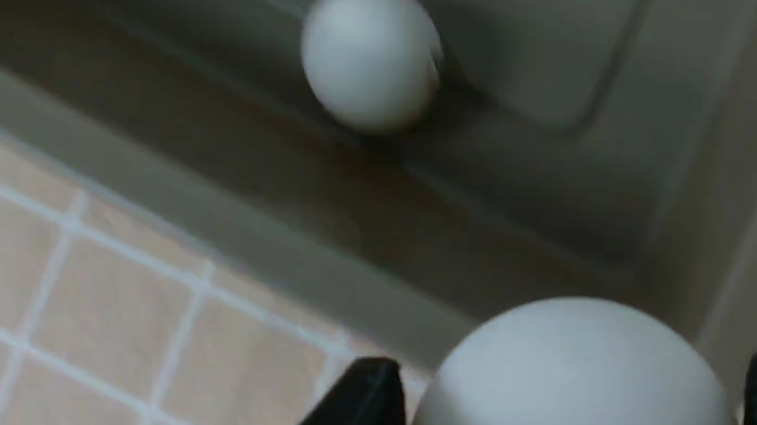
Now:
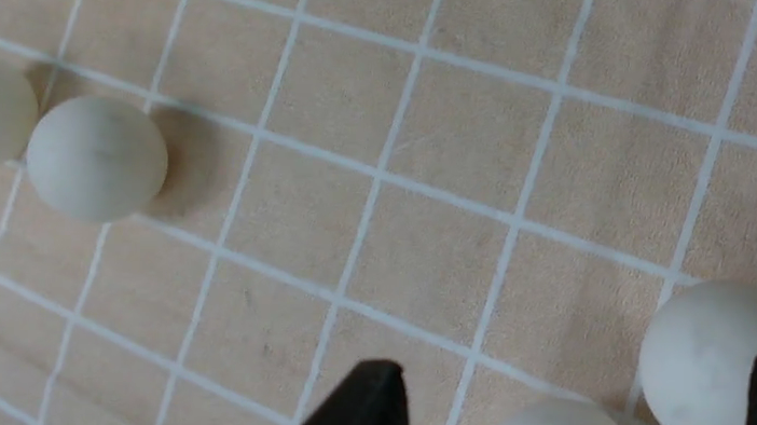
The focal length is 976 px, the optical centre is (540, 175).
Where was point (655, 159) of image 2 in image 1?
[282, 363]
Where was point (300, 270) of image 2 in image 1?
out of view
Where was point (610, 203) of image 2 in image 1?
[240, 399]
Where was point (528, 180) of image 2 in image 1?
[167, 371]
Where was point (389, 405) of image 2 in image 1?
on the gripper
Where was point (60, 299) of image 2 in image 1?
out of view
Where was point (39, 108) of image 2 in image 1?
out of view
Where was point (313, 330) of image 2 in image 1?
out of view
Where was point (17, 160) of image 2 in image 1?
out of view
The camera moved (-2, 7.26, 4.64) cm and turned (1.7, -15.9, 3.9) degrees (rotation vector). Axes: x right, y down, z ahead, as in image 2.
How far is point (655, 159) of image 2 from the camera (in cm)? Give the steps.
In image 1: (282, 363)
Lens distortion: small
With the camera's turn undone = (282, 363) rotated by (-1.7, 15.9, -3.9) degrees = (572, 395)
Parallax in y = 395 - 159 = 236 px
Pixels from centre = 395 - 175 = 220 px
Depth = (focal length * move down - pixels from centre * move ahead) / parallax = (976 * 7.26 - 220 * 4.64) / 236 = (7085.76 - 1020.8) / 236 = 6064.96 / 236 = 25.7 cm
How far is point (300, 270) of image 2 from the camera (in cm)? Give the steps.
In image 1: out of view, so can't triangulate
Depth by eye ≈ 29.8 cm
